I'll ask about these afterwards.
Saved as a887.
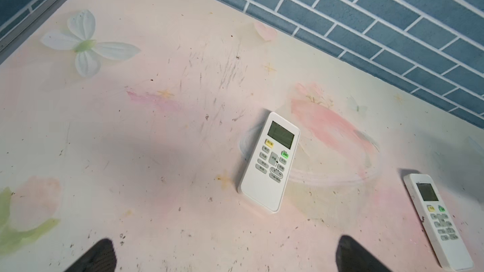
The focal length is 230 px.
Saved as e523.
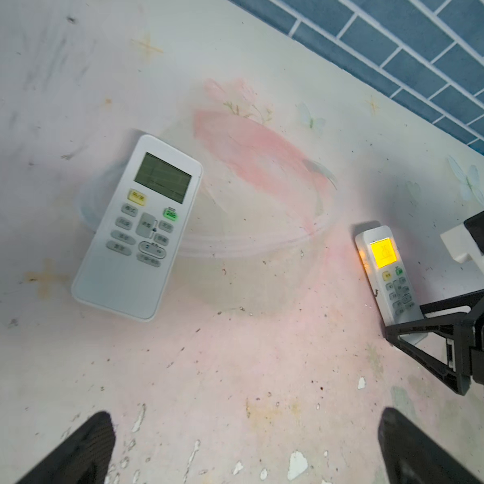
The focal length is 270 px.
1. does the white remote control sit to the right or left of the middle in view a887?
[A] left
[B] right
B
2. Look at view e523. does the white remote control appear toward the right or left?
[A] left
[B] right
A
